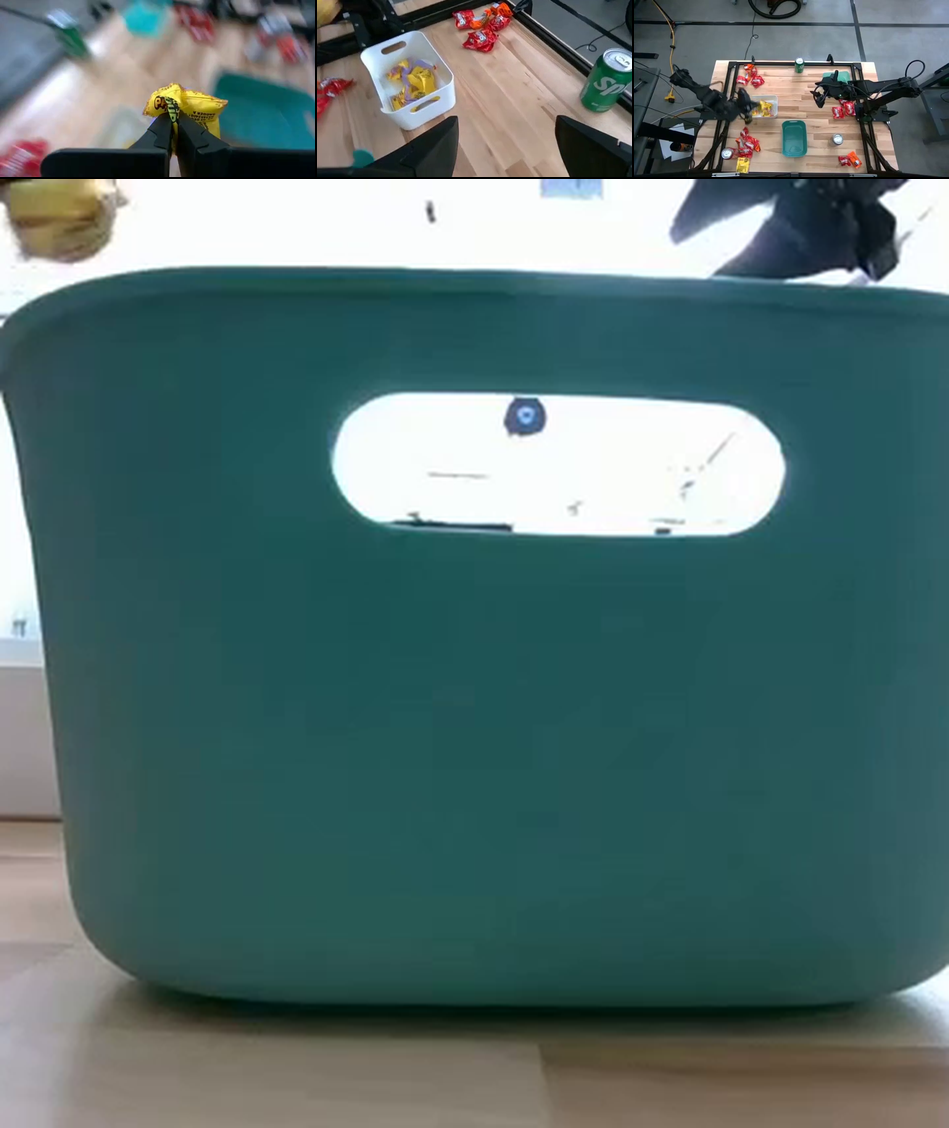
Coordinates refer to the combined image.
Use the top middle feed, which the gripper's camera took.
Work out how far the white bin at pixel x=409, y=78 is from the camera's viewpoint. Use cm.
Estimated at 44.2 cm.

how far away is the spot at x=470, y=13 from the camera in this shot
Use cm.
Maybe 63.4 cm.

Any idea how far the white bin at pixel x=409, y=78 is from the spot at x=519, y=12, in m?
0.376 m

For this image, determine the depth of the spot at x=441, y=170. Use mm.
Close to 81 mm.

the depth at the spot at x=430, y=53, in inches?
Roughly 18.9 in.

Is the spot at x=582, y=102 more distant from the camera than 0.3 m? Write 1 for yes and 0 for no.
1

